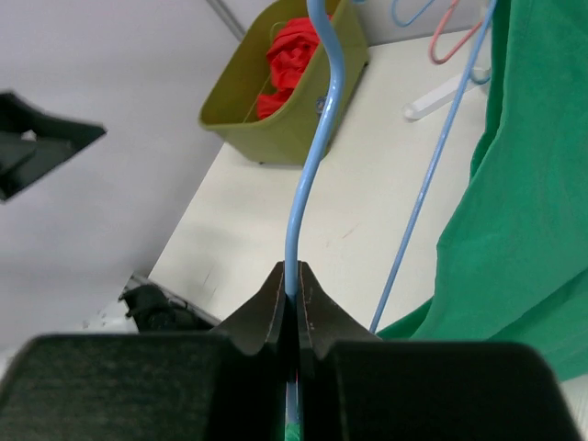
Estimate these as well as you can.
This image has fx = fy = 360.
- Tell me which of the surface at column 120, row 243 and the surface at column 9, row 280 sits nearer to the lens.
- the surface at column 9, row 280
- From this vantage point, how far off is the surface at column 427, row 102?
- 64.2 centimetres
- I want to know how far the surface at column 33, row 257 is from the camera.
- 75.8 centimetres
